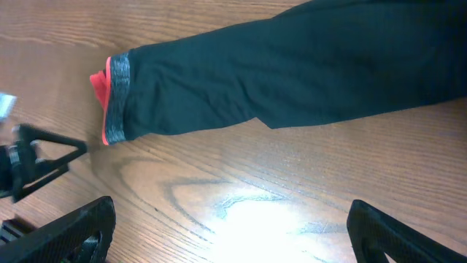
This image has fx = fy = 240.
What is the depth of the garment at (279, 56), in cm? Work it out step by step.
Real span ≈ 16.4 cm
Endpoints: (276, 16), (286, 127)
Span in the image = √((286 - 276)² + (127 - 16)²) = 111 px
Distance from the camera = focal length · real span / span in the image = 240 · 16.4 / 111 = 35.5 cm
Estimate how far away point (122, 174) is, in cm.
40.9
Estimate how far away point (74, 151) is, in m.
0.309
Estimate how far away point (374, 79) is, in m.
0.285
